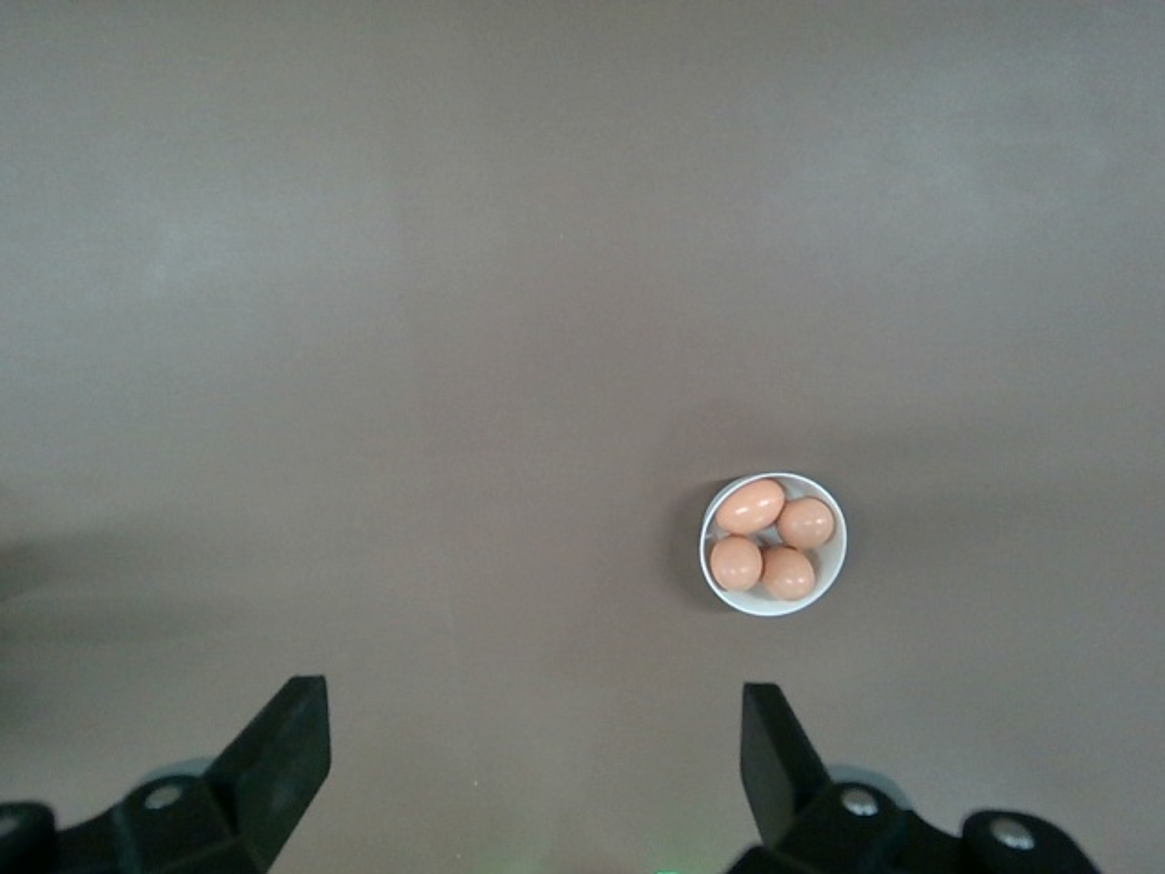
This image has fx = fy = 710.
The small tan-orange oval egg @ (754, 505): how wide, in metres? Something like 0.036 m.
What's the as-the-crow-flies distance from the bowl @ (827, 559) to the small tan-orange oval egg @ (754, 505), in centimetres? Approximately 8.0 cm.
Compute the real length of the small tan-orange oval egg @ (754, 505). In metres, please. Approximately 0.057 m.
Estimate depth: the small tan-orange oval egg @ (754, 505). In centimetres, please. Roughly 55.8 cm.
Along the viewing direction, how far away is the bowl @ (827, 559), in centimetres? The depth is 57.4 cm.
